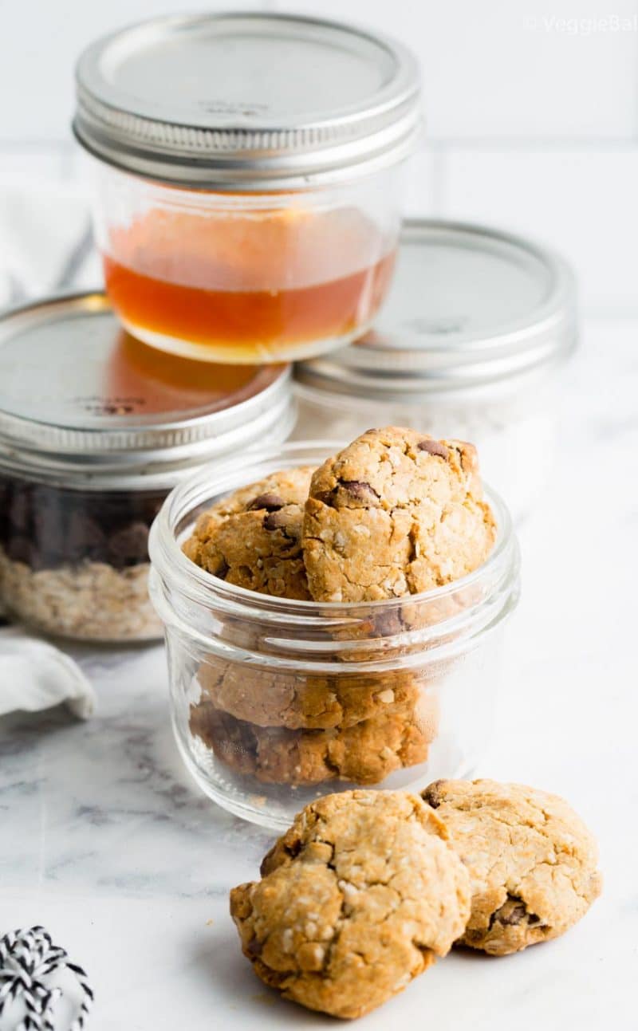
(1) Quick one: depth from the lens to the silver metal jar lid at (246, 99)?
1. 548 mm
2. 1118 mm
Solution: 1. 548 mm
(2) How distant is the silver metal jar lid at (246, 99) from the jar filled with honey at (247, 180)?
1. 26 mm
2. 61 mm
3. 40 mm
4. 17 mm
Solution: 3. 40 mm
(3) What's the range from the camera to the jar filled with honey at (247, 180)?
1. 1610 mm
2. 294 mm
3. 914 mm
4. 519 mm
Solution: 4. 519 mm
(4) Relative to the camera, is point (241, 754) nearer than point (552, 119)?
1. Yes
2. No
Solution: 1. Yes
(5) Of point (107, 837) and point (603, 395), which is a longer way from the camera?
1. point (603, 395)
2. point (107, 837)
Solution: 1. point (603, 395)
